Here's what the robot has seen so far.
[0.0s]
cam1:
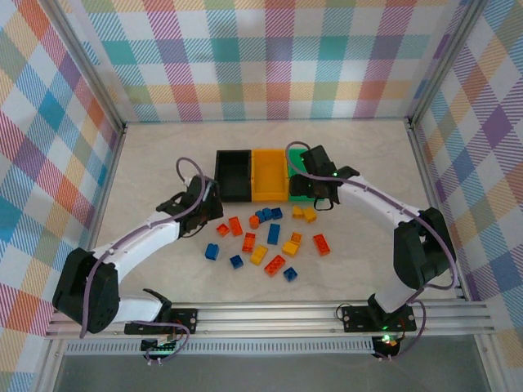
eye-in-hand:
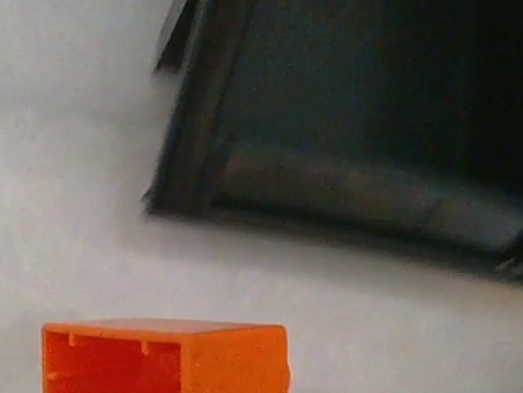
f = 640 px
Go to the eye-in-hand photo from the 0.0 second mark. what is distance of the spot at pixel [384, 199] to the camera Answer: 16.9 centimetres.
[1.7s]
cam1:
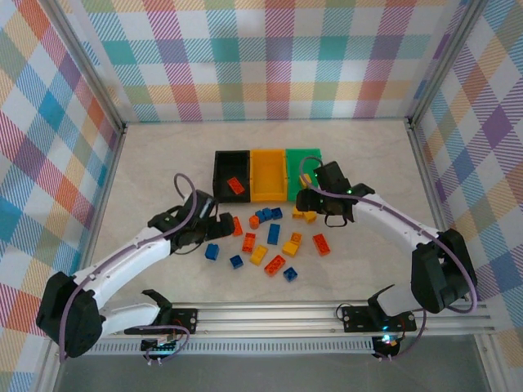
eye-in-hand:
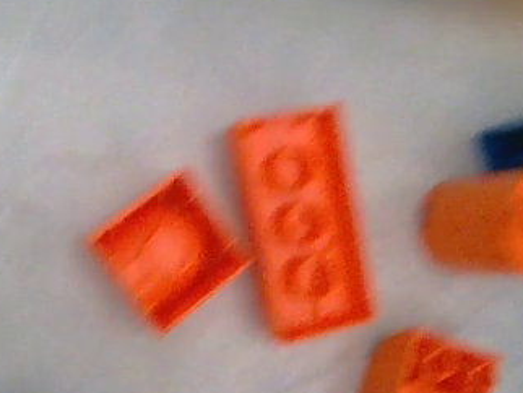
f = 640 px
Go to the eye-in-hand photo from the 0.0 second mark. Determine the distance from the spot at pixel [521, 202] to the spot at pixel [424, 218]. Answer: 2.8 centimetres
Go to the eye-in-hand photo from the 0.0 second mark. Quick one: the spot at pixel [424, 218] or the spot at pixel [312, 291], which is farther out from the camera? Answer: I think the spot at pixel [312, 291].
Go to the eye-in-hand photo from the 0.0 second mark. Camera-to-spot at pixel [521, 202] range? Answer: Close to 18.1 centimetres.
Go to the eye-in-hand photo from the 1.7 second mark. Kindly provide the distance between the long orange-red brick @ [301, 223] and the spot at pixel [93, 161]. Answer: It comes to 6.2 centimetres.
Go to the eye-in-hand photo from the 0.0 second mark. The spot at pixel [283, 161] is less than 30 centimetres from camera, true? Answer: yes
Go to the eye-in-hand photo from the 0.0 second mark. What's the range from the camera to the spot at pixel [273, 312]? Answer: I'd estimate 19.6 centimetres.
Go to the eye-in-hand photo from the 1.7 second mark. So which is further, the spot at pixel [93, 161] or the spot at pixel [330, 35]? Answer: Probably the spot at pixel [330, 35].
